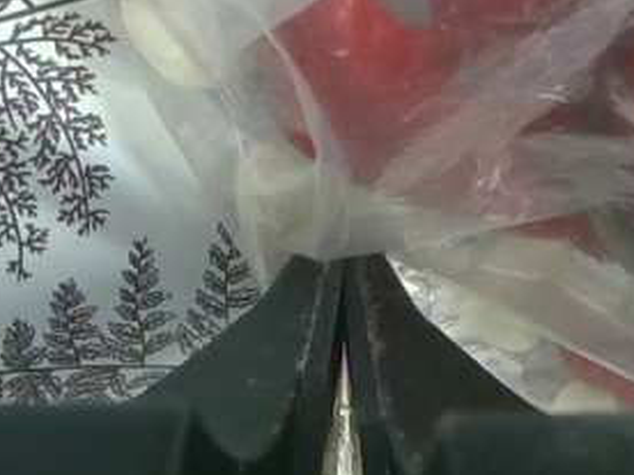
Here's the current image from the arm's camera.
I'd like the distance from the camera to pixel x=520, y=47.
~10.2 cm.
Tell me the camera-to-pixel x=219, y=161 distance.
~13.3 cm.
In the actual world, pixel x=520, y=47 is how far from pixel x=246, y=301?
~6.7 cm.
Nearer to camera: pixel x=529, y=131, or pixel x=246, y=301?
Pixel x=529, y=131.
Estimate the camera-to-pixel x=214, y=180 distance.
~13.7 cm.
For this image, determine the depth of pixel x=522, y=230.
~12.8 cm.
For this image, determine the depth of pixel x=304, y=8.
~10.9 cm.
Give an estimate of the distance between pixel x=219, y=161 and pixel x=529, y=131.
~4.6 cm.
